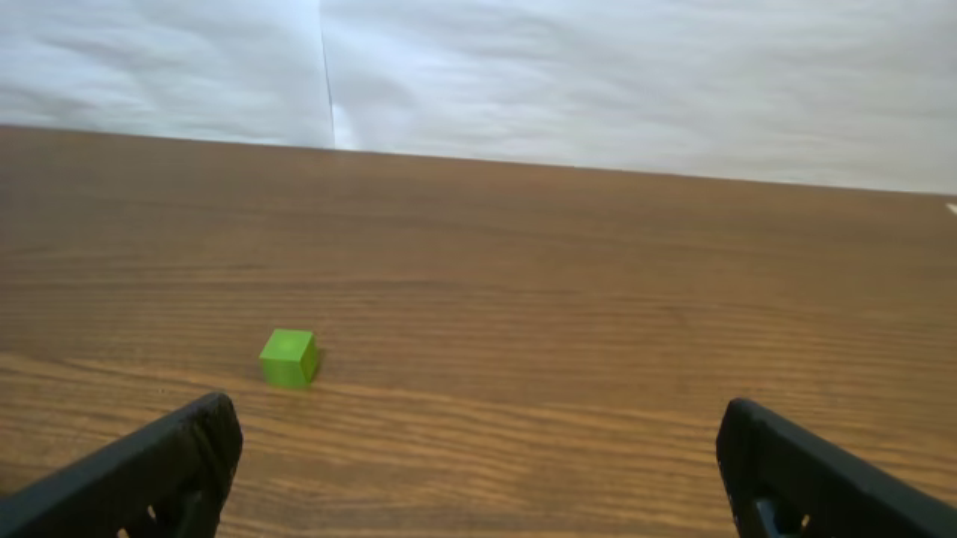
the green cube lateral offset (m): left: 0.122
